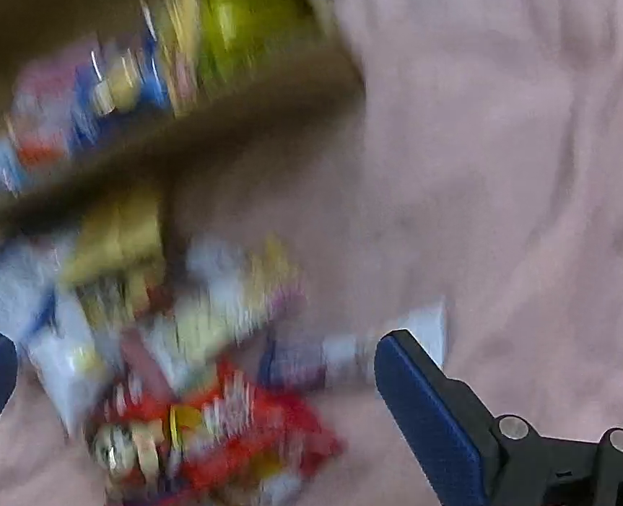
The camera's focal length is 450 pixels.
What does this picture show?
It shows a blurry view of colorful packets on a pinkish cloth beside a brown box, with a gripper at the edge.
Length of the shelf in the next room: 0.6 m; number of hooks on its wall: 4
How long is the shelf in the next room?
The shelf in the next room is 0.6 m long.
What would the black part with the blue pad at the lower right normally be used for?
Gripping objects
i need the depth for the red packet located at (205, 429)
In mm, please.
173 mm from the camera.
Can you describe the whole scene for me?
A pile of colorful packets lies on a wrinkled pinkish cloth, with a bright red one near the bottom. Above them is part of a brown box holding more colorful packages. The view is blurry, and a black and blue gripper finger reaches in from the lower right.
